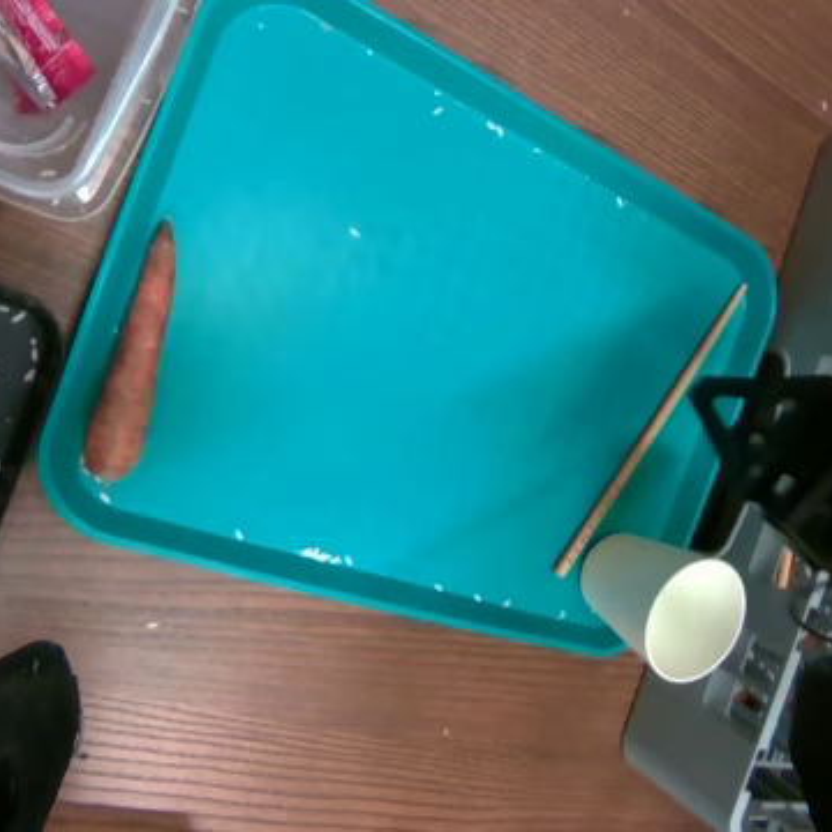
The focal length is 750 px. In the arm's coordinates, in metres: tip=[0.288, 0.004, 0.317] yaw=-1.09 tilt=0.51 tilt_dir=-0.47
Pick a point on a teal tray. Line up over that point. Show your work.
Teal tray: pixel (458, 285)
Spot straight below the gripper: (174, 383)
Gap right in the picture: about 0.160 m
Gap up in the picture: about 0.051 m
Picture right, in the arm's axes = (cos(yaw), sin(yaw)) = (cos(-1.09), sin(-1.09)) = (0.462, -0.887)
Picture up, in the arm's axes = (-sin(yaw), cos(yaw)) = (0.887, 0.462)
Move = gap right * picture right + gap up * picture up = 0.160 * (0.462, -0.887) + 0.051 * (0.887, 0.462) = (0.119, -0.118) m
New position = tip + move = (0.288, 0.004) + (0.119, -0.118) = (0.407, -0.114) m
Length of the move = sqrt(0.119^2 + (-0.118)^2) = 0.168 m
Lined up to begin with (within 0.02 m)? 0.168 >= 0.02, so no
